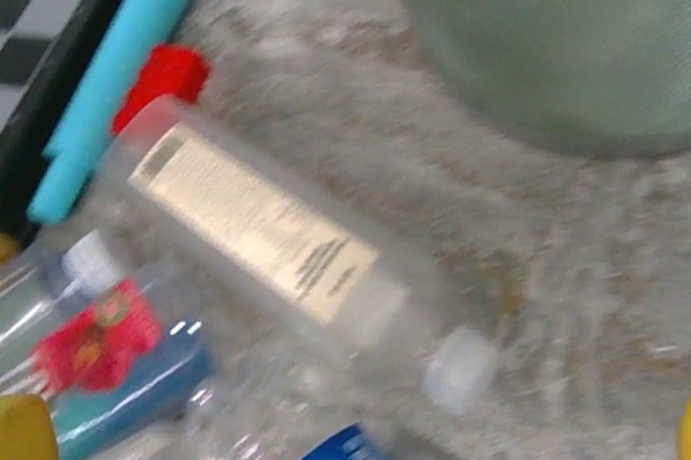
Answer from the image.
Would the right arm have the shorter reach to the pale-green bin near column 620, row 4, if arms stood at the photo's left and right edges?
yes

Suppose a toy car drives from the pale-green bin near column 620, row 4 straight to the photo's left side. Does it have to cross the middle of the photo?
yes

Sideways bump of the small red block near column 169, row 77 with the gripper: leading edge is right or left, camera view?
left

